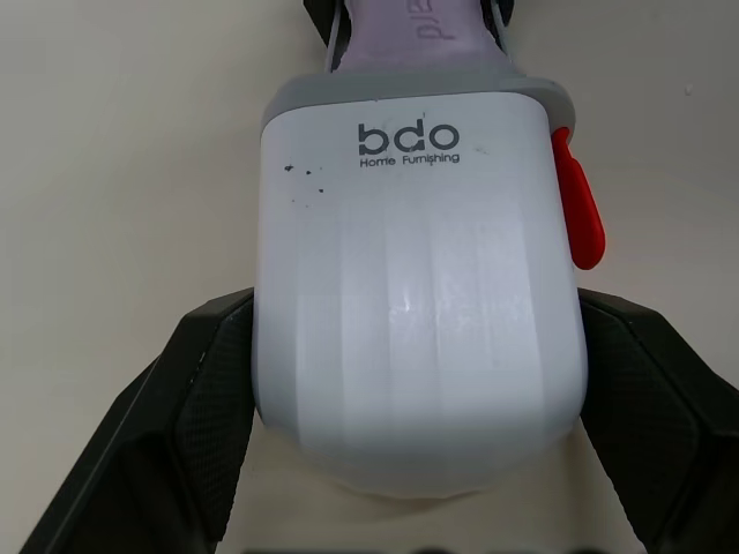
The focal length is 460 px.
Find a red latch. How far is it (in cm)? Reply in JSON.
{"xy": [586, 231], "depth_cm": 9.4}
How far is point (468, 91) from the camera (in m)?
0.09
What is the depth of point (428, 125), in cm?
8.4
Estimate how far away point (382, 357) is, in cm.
7.0
